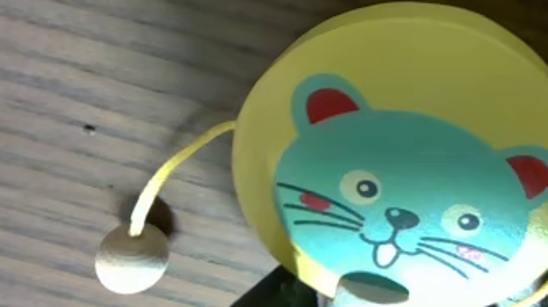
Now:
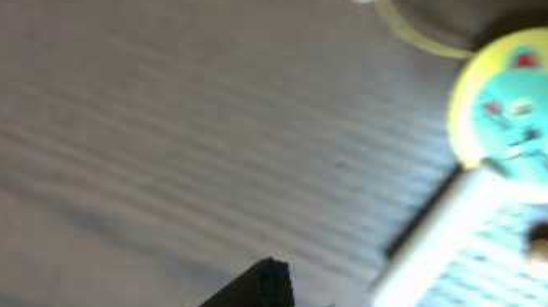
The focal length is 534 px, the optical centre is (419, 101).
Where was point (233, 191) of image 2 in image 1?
out of view
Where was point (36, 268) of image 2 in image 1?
out of view
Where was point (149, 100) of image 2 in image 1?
out of view
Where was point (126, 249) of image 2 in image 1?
out of view
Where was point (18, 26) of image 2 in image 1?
out of view
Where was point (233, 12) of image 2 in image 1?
out of view
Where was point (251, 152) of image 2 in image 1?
out of view
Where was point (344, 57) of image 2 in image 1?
out of view
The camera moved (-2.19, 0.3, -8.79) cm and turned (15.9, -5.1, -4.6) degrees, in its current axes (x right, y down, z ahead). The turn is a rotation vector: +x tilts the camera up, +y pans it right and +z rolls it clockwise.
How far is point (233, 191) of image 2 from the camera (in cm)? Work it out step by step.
Match in image 1: out of view, so can't triangulate
Depth by eye ≈ 18.5 cm
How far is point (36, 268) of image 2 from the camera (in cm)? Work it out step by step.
Match in image 1: out of view, so can't triangulate
Depth by eye ≈ 21.3 cm
